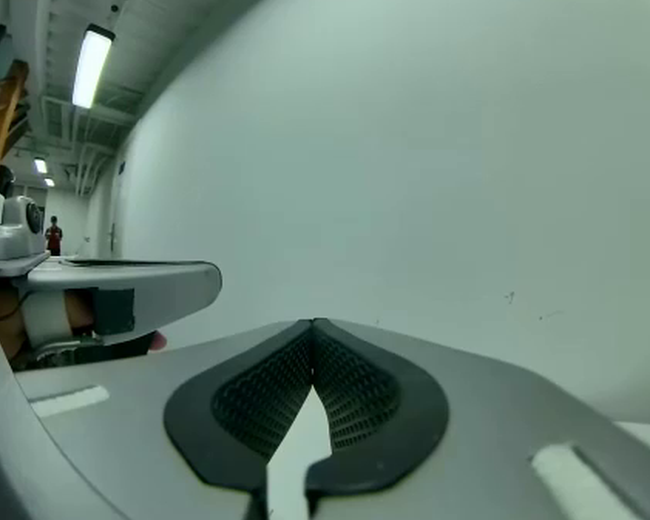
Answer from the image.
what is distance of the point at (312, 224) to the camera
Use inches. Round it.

Approx. 22 in

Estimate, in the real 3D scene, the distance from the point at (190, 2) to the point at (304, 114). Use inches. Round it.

Approx. 67 in

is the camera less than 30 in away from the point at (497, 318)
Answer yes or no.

Yes

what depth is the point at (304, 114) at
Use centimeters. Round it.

Approx. 56 cm

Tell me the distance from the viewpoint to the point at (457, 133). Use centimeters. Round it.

Approx. 37 cm

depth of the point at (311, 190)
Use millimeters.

Approx. 563 mm

